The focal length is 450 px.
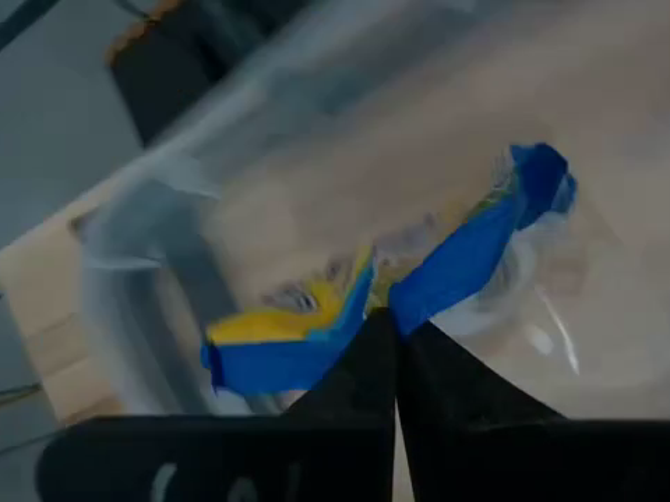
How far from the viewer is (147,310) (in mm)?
318

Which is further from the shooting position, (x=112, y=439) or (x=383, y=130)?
(x=383, y=130)

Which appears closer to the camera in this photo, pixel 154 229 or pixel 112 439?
pixel 112 439

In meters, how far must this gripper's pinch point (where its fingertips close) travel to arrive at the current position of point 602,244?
0.16

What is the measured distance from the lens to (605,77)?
20.8cm

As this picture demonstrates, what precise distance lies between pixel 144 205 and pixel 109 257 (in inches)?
1.89

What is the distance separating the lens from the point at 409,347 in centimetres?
8.3

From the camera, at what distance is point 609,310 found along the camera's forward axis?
0.724 ft

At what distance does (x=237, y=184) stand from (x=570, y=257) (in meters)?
0.20

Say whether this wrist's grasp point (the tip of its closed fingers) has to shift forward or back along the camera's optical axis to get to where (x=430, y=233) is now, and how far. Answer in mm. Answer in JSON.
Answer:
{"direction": "forward", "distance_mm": 141}

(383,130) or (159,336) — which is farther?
(159,336)

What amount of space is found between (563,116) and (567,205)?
44mm

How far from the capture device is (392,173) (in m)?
0.25

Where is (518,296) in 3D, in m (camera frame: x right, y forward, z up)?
(0.098, 0.236, -0.024)

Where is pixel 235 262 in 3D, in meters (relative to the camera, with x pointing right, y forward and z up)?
(-0.063, 0.293, -0.008)

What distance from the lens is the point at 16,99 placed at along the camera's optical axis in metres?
1.21

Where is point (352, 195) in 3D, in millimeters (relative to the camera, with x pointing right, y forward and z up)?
(10, 264, 32)

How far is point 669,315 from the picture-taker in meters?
0.21

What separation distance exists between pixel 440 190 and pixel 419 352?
0.587 feet

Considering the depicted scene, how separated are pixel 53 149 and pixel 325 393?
1333 mm

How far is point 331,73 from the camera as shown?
10.23 inches

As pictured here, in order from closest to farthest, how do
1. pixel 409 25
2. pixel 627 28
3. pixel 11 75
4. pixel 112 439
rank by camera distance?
pixel 112 439
pixel 627 28
pixel 409 25
pixel 11 75

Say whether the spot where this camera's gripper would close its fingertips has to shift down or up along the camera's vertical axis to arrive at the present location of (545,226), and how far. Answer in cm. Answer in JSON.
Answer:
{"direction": "up", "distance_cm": 3.3}

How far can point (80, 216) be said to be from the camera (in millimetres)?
332

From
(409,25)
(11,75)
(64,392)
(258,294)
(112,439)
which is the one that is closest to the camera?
(112,439)

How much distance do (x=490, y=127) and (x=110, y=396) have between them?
1.027 ft

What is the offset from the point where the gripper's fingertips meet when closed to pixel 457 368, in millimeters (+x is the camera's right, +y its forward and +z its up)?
(4, -37, 1)
